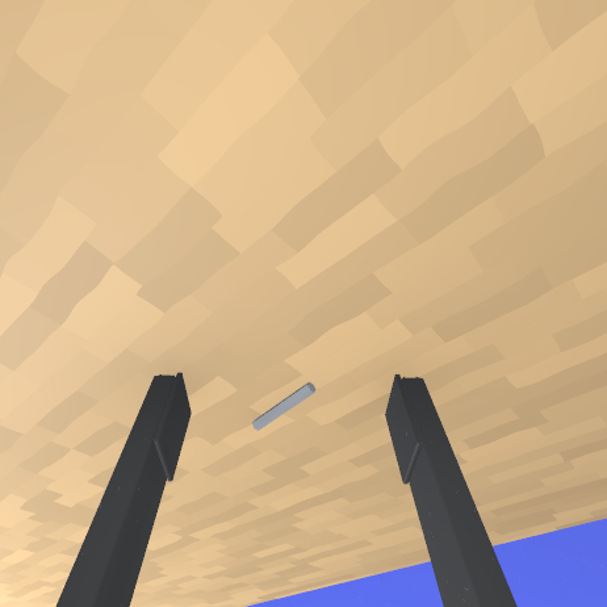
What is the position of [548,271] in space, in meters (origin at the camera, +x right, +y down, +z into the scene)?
(0.063, -0.009, 0.095)

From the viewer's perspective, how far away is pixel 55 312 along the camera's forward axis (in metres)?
0.096

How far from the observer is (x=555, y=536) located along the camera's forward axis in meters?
0.456

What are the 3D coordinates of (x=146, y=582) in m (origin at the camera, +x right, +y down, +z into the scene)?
(-0.118, 0.206, 0.261)

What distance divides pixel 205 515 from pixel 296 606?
58.0cm

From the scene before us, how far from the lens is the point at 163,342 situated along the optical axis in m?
0.105

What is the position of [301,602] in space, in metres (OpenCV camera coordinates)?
(-0.008, 0.499, 0.607)

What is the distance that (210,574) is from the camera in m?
0.252

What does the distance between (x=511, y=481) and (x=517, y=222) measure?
141mm

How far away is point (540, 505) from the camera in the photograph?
189mm

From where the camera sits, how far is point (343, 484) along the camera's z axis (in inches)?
6.63

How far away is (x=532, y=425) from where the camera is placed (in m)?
0.141

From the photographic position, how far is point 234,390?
0.121 m

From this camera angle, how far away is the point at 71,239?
8.2cm

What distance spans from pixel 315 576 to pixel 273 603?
510 mm

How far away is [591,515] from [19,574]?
1.197 ft
